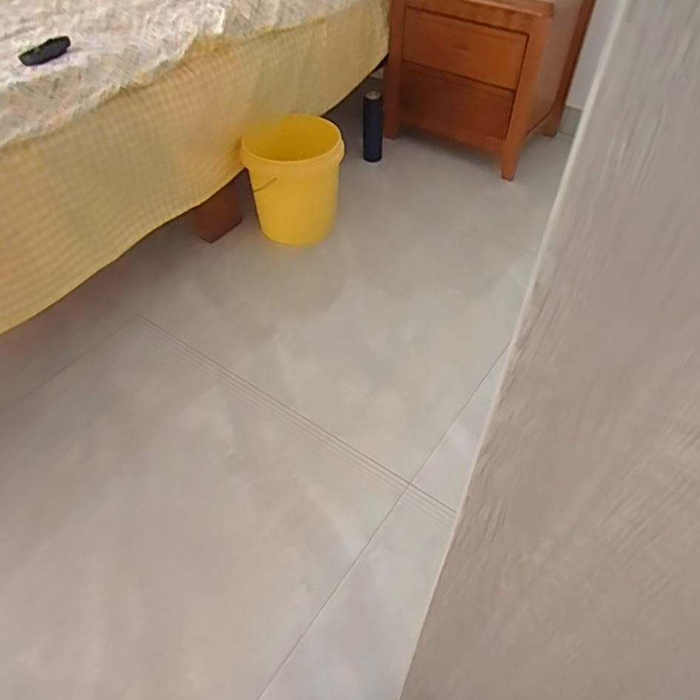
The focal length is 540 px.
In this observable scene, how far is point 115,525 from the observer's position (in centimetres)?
94.1

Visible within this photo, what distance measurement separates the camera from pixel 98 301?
127.6cm

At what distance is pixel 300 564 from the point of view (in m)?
0.905

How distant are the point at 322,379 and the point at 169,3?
922 millimetres

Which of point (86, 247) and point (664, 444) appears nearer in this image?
point (664, 444)

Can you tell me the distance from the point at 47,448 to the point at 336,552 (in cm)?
58.3

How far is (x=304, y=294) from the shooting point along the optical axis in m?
1.282

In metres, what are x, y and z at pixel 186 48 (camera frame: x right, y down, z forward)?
(-0.335, -0.616, 1.100)

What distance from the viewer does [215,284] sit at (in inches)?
52.72

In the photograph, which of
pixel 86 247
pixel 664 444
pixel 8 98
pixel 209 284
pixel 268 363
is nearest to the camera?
pixel 664 444

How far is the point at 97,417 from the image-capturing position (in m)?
1.067

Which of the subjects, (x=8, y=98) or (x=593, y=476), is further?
(x=8, y=98)

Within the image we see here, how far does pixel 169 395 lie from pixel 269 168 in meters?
0.573

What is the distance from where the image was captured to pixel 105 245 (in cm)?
109.1

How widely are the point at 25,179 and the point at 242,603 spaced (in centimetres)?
79.9

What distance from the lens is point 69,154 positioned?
96.6cm

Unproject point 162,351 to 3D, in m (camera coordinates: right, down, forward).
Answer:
(-0.406, 0.004, 1.168)

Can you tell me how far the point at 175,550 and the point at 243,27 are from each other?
1.082 meters

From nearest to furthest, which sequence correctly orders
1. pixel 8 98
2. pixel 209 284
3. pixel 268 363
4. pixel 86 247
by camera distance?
pixel 8 98
pixel 86 247
pixel 268 363
pixel 209 284

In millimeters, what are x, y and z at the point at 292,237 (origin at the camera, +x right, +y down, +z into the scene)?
(-147, -288, 1384)

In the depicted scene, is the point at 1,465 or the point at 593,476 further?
the point at 1,465

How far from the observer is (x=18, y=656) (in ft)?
2.604

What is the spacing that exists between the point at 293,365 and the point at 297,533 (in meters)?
0.374
